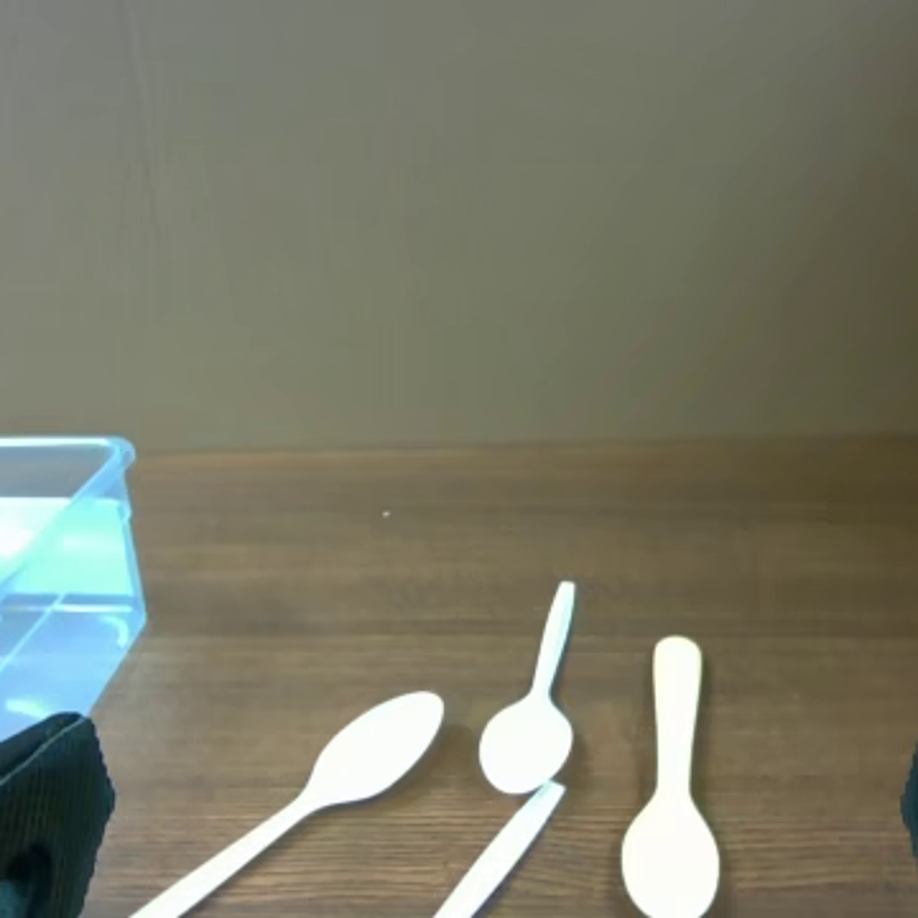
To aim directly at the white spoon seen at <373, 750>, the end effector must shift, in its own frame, down.
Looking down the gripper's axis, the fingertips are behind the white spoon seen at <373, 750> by 7.5 in.
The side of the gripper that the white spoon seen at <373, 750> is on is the left.
